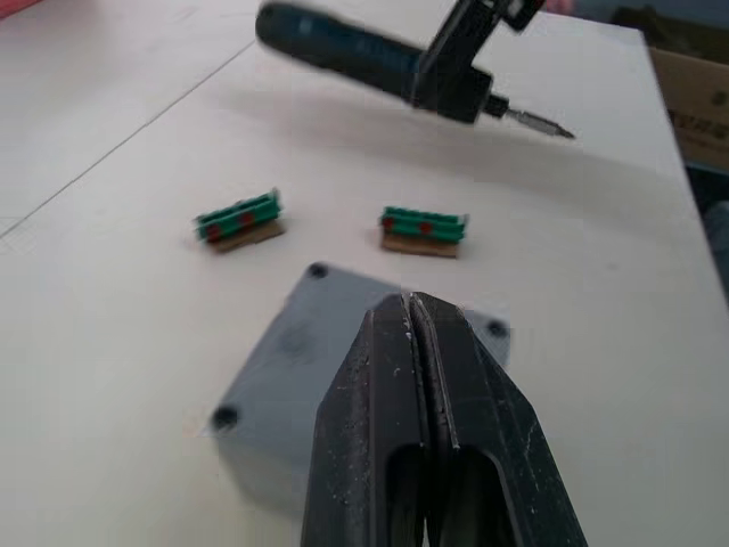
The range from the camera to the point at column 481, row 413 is 0.060 m.
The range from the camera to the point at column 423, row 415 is 0.062 m.
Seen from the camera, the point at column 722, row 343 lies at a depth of 0.230 m.
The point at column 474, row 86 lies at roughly 0.286 m from the camera.
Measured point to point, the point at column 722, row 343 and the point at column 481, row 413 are 0.242 m apart.
